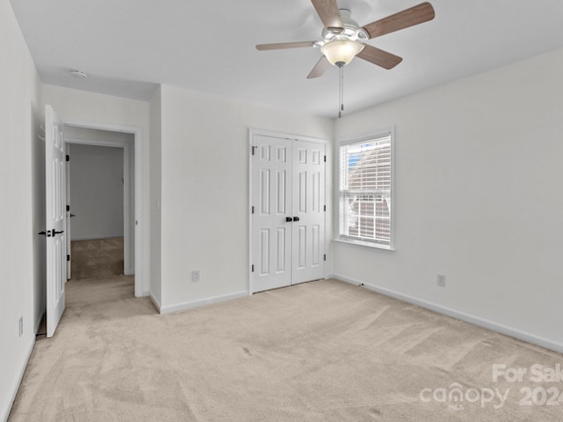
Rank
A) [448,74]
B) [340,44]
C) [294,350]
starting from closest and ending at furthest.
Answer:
[340,44] → [294,350] → [448,74]

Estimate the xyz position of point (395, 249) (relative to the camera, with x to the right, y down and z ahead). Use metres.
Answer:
(1.40, 0.48, 3.98)

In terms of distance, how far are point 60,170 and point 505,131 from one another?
443 cm

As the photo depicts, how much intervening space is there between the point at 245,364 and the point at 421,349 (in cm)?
144

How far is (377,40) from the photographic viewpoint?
248 cm

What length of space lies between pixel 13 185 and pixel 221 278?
229cm

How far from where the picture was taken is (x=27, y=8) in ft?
6.82

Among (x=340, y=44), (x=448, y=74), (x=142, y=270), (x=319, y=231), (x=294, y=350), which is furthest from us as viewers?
(x=319, y=231)

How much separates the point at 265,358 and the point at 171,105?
2731 mm

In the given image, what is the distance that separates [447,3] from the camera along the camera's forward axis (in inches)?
79.4

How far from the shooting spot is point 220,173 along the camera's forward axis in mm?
3847

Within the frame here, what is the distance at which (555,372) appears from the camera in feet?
7.66

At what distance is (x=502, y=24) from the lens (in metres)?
2.25

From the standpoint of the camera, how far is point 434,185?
3564 millimetres

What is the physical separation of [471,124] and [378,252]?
1.83 metres

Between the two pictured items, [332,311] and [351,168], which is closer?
[332,311]

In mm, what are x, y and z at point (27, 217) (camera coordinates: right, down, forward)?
(-1954, 53, 2443)

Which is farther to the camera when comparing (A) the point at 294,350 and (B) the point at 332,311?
(B) the point at 332,311

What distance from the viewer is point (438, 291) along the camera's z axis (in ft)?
11.6

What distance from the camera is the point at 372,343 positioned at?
277 cm

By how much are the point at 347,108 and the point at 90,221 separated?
5575mm

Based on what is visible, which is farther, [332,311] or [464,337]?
[332,311]

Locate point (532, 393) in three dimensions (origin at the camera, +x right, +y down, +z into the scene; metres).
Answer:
(1.62, 1.18, 2.09)
